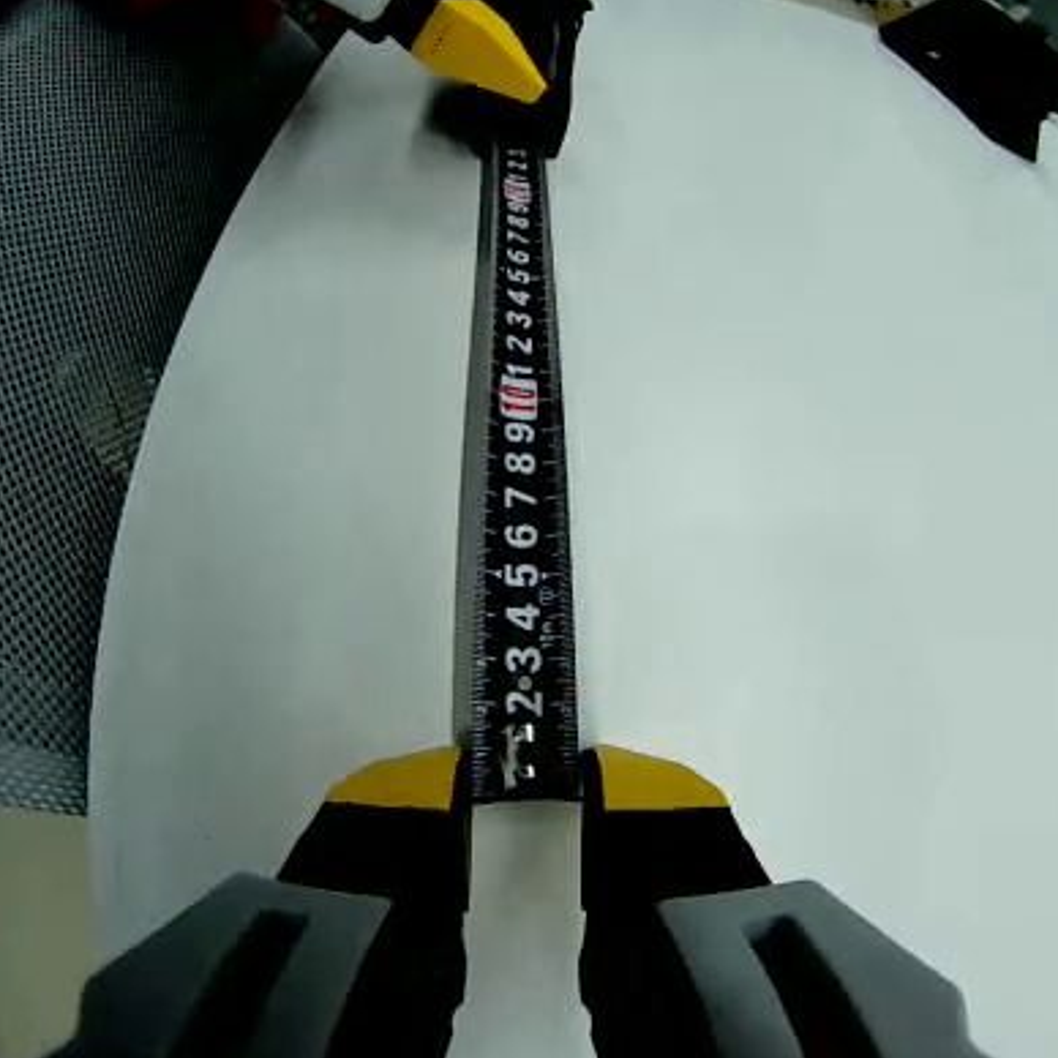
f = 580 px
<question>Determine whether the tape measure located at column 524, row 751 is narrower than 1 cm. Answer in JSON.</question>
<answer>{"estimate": false}</answer>
